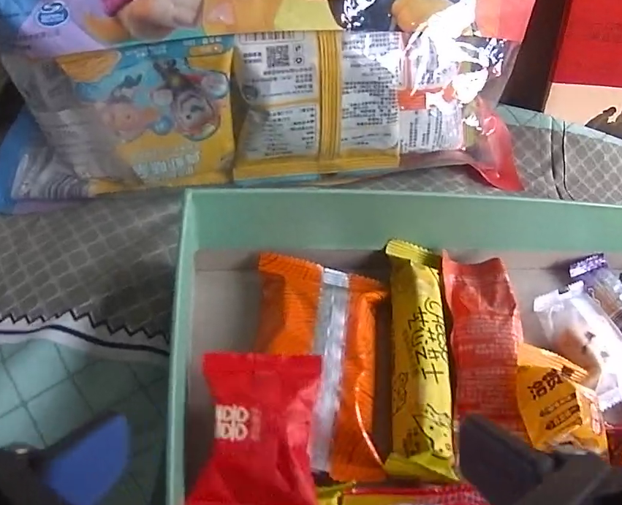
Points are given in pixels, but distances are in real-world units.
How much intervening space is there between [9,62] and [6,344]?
0.538 ft

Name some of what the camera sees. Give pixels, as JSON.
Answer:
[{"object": "green box", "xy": [188, 329]}]

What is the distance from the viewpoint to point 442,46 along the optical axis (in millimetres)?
304

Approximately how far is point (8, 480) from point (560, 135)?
17.57 inches

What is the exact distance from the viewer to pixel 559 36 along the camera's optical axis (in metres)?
0.365

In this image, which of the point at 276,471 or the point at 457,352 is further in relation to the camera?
the point at 457,352

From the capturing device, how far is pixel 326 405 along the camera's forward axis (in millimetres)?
218

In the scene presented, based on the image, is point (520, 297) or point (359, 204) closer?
point (359, 204)

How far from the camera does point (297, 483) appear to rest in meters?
0.187

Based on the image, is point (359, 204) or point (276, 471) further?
point (359, 204)

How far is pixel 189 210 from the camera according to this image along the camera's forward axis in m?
0.248

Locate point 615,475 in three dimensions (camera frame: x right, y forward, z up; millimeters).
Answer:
(57, 82, -40)

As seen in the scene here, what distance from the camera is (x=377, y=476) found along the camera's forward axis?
0.677 feet

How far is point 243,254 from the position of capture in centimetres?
28.4

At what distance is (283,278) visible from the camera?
26.8 centimetres

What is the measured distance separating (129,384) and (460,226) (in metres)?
0.189

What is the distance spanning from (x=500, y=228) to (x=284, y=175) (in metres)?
0.137

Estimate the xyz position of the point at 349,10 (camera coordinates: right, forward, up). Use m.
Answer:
(0.022, 0.280, 0.134)
